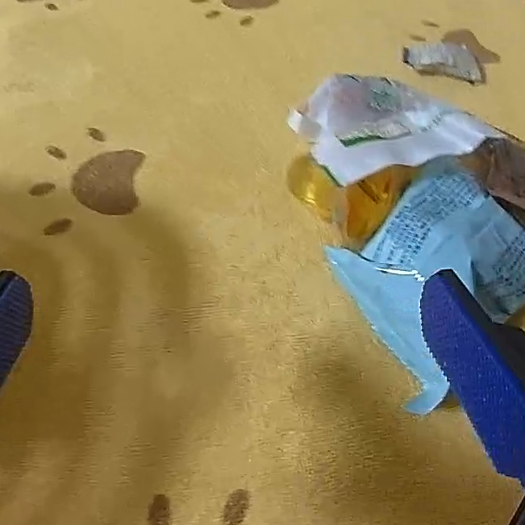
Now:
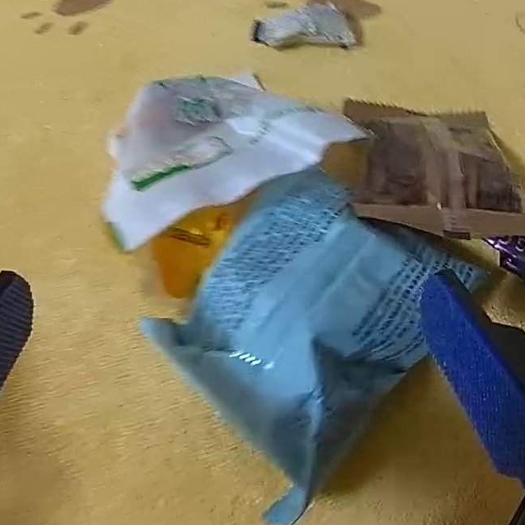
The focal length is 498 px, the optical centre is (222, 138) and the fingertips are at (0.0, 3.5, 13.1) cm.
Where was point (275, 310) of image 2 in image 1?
[444, 241]
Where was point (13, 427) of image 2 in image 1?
[187, 329]
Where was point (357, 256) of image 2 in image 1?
[493, 219]
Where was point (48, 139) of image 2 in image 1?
[225, 106]
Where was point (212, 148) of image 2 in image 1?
[397, 129]
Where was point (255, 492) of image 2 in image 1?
[397, 394]
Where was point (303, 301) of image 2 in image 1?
[463, 238]
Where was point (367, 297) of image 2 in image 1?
[500, 246]
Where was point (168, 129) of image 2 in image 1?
[361, 109]
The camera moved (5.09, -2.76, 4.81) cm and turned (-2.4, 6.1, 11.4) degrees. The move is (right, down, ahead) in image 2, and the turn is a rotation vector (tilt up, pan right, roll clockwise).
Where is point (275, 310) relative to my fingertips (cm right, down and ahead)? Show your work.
In image 1: (444, 241)
Lens distortion: large, but it mostly cancels out here
Corrected for the turn = (444, 241) rotated by (2.4, -6.1, -11.4) degrees = (395, 177)
Shift in y = 177 - 310 = -133 px
Pixels from centre = 177 - 138 = 39 px
Depth = (focal length · move down - pixels from centre · move ahead) / shift = (498 · (-2.76) - 39 · 4.81) / (-133) = (-1374.48 - 187.59) / (-133) = -1562.07 / (-133) = 11.7 cm
Right of the camera ≈ 1.3 cm
Down from the camera ≈ 4.2 cm
From the fingertips = (right, down, depth) - fingertips = (1.3, 4.2, 11.7) - (0.0, 3.5, 13.1) = (1.3, 0.7, -1.4) cm
Between the fingers? yes
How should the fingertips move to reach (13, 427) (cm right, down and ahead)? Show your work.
In image 1: (187, 329)
Lens distortion: too large to triangulate
Depth ≈ 13.6 cm
Right of the camera ≈ -7.0 cm
Down from the camera ≈ 9.7 cm
From the fingertips = (right, down, depth) - fingertips = (-7.0, 9.7, 13.6) - (0.0, 3.5, 13.1) = (-7.0, 6.2, 0.5) cm
Between the fingers? no
